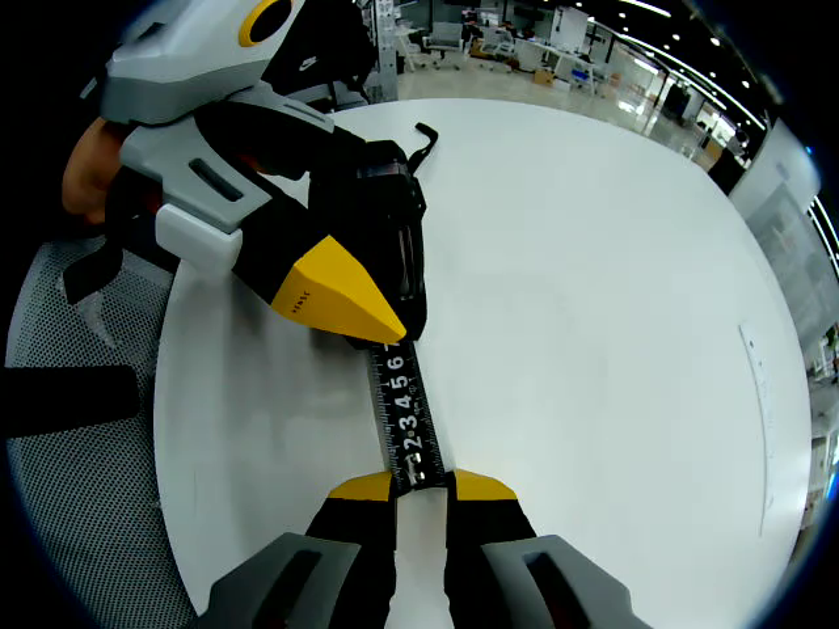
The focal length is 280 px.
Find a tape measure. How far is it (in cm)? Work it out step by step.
Pixel: (403, 416)
Endpoints: (378, 423), (429, 410)
Apparent size = √((429 − 378)² + (423 − 410)²) = 53 px
Physical size ≈ 2.3 cm
Depth = focal length × physical size / apparent size = 280 × 2.3 / 53 = 12.2 cm
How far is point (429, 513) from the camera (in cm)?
11.9
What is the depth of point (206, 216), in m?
0.07
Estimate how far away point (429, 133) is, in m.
0.25
